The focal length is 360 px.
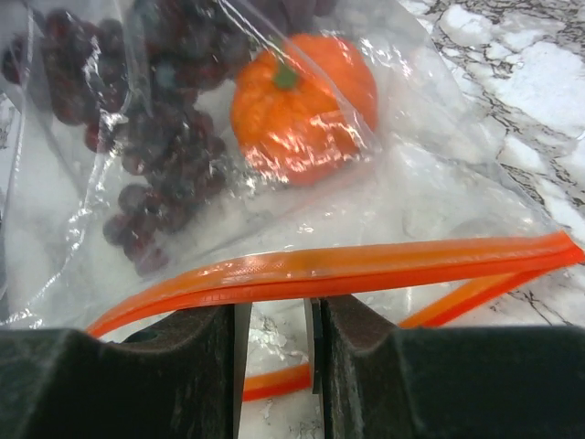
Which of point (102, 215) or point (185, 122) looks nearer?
point (185, 122)

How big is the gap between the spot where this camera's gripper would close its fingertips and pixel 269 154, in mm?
69

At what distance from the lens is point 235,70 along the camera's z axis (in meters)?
0.20

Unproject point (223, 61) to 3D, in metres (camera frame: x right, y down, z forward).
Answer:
(-0.040, -0.090, 0.203)

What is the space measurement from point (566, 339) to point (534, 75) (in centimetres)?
19.9

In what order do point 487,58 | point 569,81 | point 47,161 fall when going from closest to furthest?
point 569,81 < point 487,58 < point 47,161

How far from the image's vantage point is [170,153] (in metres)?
0.22

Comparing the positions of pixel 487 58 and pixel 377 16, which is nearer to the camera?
pixel 487 58

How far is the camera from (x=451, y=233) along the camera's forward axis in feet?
0.54

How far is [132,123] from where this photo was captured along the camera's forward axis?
0.701 feet

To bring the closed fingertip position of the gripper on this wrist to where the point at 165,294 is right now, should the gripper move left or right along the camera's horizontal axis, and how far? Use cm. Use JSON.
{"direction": "left", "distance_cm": 2.9}

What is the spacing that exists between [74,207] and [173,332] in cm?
26.4

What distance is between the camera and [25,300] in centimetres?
26.4

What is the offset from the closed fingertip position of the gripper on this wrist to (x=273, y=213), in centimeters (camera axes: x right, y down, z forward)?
(-0.5, -2.3, 5.9)

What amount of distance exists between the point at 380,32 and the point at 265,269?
20.1 cm

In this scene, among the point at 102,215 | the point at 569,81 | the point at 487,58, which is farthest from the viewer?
the point at 102,215

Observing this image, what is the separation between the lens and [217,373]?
0.262 feet

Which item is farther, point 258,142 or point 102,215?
point 102,215

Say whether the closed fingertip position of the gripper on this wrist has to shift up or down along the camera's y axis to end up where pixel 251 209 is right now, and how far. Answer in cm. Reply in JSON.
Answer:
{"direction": "up", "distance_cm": 2.5}

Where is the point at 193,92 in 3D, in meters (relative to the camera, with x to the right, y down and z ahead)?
(-0.058, -0.074, 0.207)

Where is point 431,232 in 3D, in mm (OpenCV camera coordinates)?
(65, 5, 170)

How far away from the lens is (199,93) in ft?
0.68

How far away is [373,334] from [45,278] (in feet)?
0.92

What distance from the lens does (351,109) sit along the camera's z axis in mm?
181

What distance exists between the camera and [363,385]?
5.1 centimetres

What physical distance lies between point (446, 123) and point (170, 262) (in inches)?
7.09

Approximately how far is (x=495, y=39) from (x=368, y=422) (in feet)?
0.73
